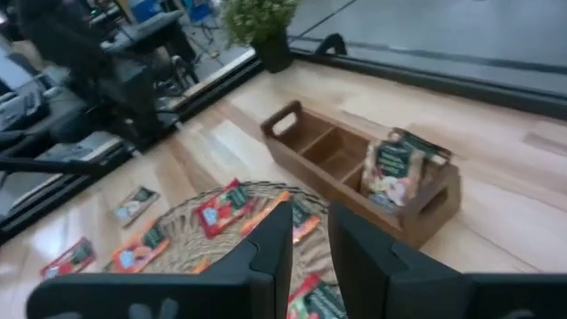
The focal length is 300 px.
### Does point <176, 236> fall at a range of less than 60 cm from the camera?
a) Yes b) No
a)

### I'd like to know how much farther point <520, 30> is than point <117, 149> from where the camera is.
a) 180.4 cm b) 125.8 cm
b)

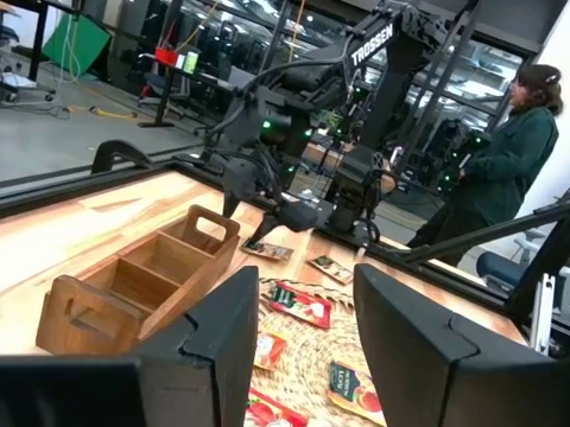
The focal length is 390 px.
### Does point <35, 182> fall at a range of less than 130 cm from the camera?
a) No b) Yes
a)

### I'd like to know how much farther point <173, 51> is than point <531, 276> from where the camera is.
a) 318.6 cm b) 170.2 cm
a)

